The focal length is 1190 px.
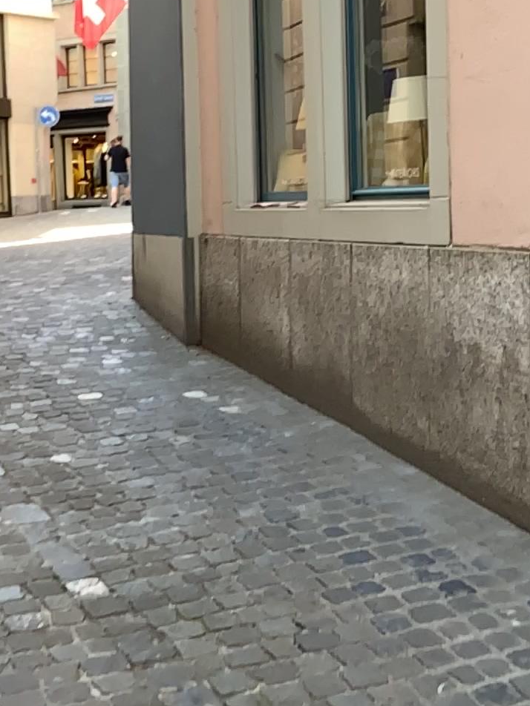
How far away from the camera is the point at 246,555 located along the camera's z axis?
3646 millimetres

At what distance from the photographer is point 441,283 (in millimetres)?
4229

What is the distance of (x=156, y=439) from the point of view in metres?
4.82

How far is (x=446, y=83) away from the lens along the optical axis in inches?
162

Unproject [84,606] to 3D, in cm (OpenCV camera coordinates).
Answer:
(-48, 68, 330)

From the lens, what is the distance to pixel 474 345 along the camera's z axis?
159 inches

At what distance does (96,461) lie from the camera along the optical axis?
452 centimetres

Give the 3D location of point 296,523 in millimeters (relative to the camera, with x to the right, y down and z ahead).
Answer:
(103, 546, 3910)

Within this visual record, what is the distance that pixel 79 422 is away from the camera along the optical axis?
5.02m

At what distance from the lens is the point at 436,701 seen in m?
2.81

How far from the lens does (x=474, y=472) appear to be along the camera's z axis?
4.09 m
